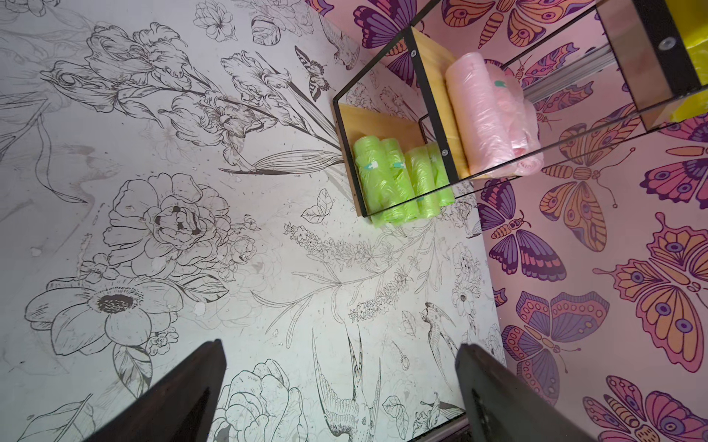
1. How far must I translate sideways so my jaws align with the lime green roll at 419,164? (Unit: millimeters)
right 151
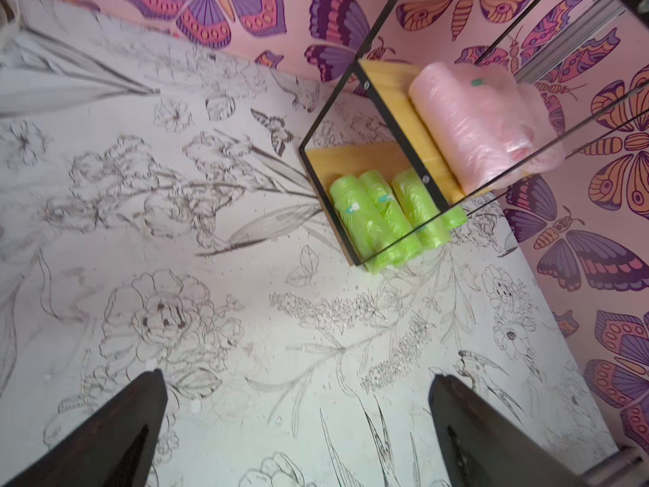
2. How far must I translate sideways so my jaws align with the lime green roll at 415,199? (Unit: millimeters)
right 196
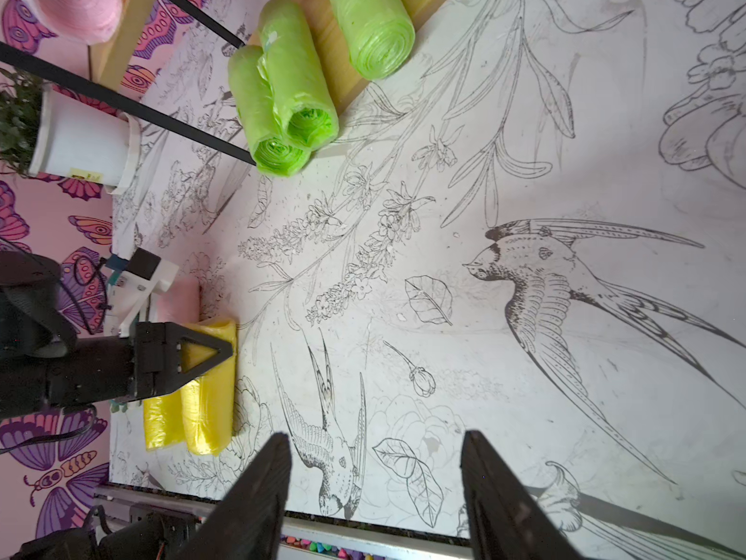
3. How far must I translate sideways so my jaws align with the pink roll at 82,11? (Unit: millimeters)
left 181
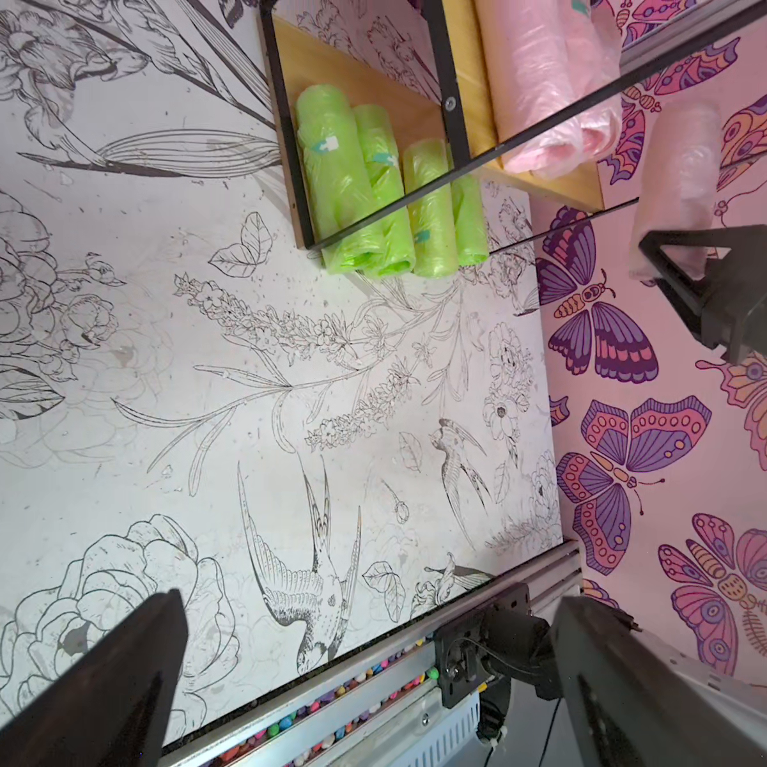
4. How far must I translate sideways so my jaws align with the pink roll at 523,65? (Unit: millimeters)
right 98
